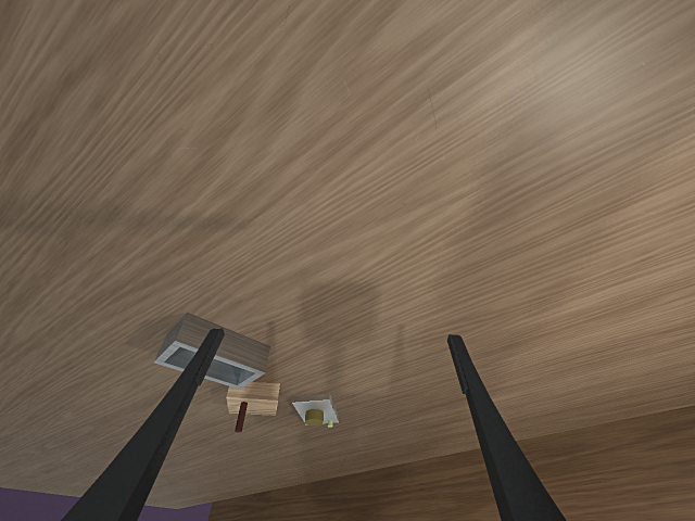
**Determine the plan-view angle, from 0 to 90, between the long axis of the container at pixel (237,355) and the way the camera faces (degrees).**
about 45 deg

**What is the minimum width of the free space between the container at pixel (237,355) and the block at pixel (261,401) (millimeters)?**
about 47 mm

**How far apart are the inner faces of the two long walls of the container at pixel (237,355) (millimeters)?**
about 36 mm

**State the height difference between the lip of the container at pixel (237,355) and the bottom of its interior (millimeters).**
about 23 mm

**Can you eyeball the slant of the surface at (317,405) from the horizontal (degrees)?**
about 4 deg

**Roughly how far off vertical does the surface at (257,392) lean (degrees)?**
about 0 deg

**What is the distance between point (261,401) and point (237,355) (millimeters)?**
about 114 mm

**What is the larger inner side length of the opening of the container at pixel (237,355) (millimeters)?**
about 77 mm

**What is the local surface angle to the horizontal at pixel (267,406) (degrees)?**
about 0 deg

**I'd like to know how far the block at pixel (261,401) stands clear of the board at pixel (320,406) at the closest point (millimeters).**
about 19 mm

